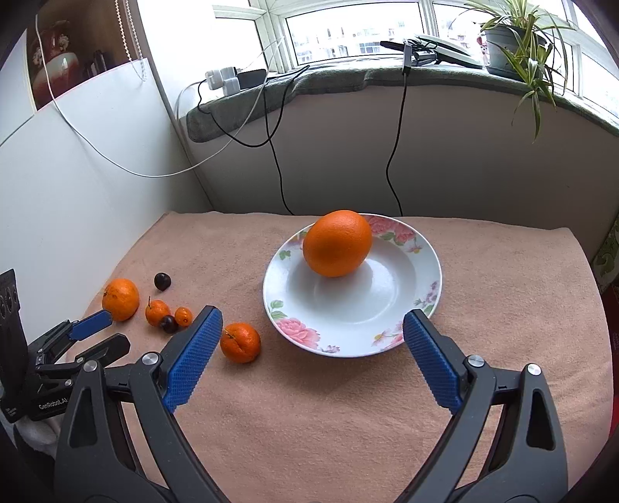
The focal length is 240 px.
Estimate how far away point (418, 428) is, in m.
0.132
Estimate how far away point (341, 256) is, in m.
0.227
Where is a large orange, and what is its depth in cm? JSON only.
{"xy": [338, 243], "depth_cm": 22.6}
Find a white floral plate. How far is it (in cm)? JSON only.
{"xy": [351, 315], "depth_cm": 22.7}
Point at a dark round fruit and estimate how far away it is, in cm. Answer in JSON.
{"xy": [162, 280], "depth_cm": 31.1}
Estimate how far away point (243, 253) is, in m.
0.333
